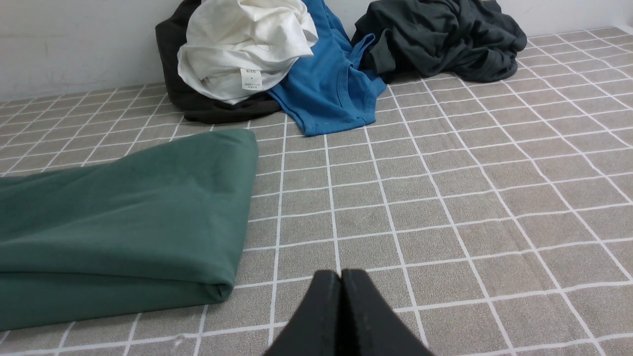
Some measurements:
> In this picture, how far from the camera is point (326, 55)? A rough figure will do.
24 inches
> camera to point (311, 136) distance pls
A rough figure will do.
21 inches
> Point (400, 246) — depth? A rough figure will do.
14 inches
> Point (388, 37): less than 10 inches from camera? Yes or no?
no
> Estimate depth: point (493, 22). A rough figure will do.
25 inches
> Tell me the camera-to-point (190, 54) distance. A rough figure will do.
24 inches
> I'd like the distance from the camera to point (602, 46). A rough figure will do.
27 inches
